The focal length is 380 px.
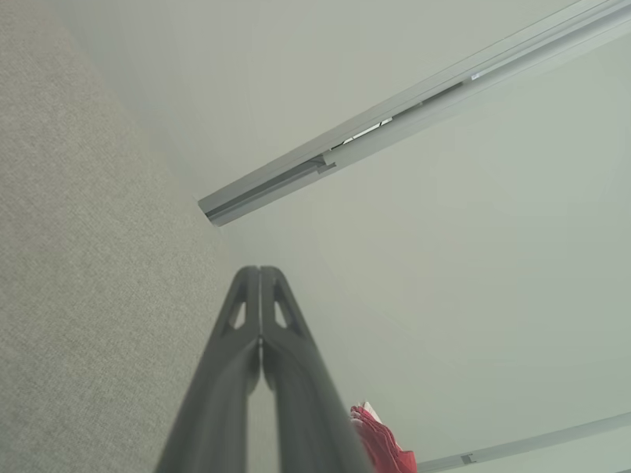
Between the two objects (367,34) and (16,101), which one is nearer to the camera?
(16,101)

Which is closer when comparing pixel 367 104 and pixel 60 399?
pixel 60 399

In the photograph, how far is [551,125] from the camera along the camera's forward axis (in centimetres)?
69.1

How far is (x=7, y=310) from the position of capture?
15.4 cm

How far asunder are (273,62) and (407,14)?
20.7 centimetres

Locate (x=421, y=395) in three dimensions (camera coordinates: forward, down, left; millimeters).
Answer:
(1016, 414, -271)

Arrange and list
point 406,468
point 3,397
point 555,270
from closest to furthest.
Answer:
point 3,397 < point 406,468 < point 555,270

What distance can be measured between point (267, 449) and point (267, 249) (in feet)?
1.651

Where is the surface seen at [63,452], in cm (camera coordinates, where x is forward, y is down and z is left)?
(15.2, 9.7, 11.2)

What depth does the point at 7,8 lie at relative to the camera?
246mm

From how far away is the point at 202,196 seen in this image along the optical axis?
2.318 ft

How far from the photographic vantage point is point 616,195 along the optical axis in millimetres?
759

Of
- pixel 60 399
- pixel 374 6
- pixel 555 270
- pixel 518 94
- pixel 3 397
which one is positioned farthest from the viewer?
pixel 555 270

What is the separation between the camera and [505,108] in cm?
67.5

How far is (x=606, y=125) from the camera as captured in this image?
2.277 feet

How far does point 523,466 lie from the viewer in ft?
3.670

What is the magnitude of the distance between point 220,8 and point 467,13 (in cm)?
36.2

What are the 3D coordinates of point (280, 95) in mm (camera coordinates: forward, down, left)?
(625, -229, 58)

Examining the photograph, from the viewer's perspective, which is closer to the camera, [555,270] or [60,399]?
[60,399]

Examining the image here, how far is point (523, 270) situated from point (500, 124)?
12.55 inches

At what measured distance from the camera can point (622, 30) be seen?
23.86 inches

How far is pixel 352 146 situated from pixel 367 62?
0.136 metres

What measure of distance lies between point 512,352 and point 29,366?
3.319 feet
